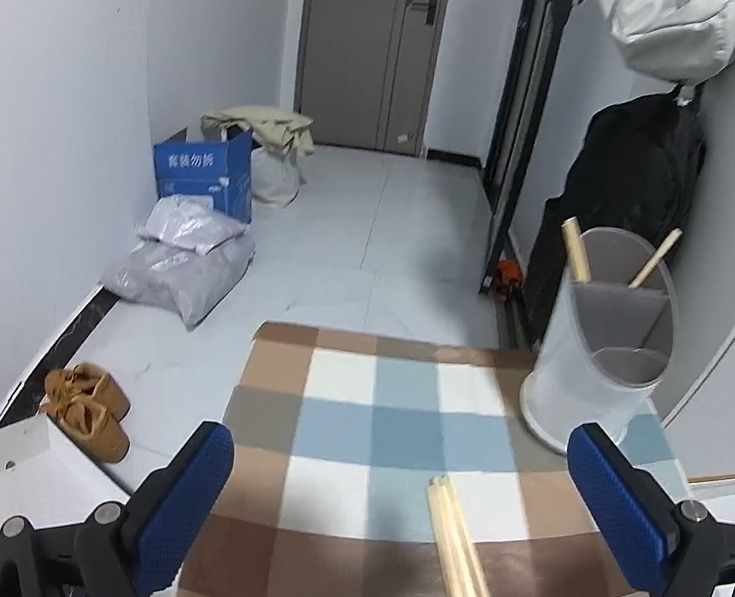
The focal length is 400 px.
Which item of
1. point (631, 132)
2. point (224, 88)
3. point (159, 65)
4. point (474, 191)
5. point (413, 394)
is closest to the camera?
point (413, 394)

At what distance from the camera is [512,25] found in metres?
1.617

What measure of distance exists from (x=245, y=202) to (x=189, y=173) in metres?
0.234

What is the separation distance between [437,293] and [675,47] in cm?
92.3

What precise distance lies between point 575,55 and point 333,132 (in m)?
1.660

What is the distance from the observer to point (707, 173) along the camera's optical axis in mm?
366

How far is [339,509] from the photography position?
9.41 inches

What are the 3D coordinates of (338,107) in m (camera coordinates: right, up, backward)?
(-0.189, 1.137, -2.162)

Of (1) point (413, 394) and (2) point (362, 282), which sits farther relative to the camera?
(2) point (362, 282)

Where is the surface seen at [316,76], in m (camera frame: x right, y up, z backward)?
(-0.320, 1.307, -2.062)

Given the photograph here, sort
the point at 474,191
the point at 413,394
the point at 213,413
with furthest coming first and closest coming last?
1. the point at 474,191
2. the point at 213,413
3. the point at 413,394

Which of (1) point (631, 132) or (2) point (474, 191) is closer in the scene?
(1) point (631, 132)

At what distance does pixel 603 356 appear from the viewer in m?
0.239

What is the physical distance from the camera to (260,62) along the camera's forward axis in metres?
1.685

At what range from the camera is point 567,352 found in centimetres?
24.9

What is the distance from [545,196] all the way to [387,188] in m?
0.877

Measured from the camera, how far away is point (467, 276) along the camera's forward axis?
1224mm

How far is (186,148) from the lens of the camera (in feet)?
3.400

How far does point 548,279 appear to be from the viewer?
0.587 meters

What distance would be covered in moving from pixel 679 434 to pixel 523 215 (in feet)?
3.080

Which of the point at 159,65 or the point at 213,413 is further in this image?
the point at 159,65

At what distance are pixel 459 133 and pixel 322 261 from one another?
1.429 m

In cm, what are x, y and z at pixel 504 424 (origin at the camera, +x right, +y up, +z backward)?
(11.5, -10.6, -30.9)
